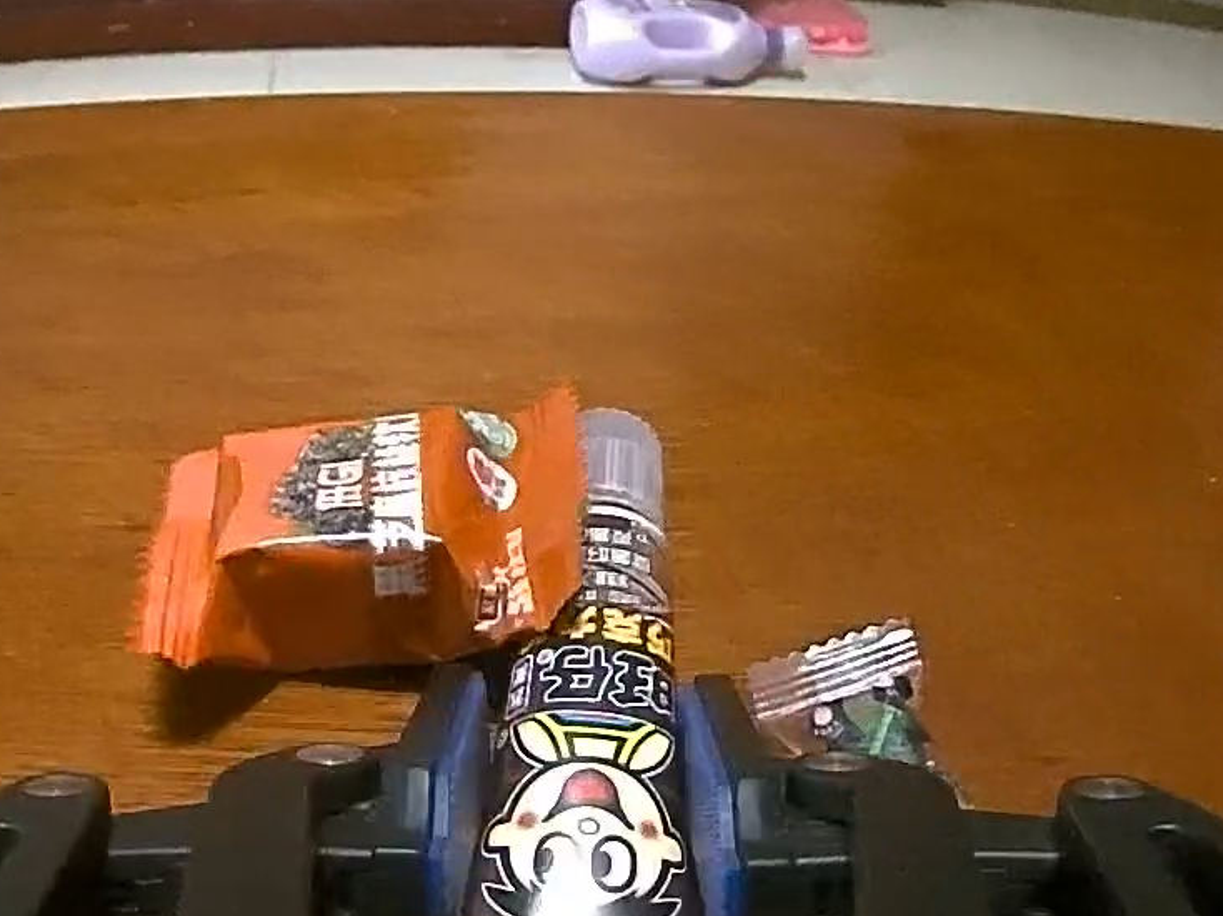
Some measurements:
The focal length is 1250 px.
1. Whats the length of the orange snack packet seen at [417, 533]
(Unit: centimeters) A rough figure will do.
7 centimeters.
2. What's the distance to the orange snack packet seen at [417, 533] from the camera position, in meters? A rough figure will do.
0.19 meters.
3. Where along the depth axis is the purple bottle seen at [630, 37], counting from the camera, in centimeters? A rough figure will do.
169 centimeters.
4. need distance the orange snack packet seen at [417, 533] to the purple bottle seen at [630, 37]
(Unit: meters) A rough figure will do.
1.59 meters.
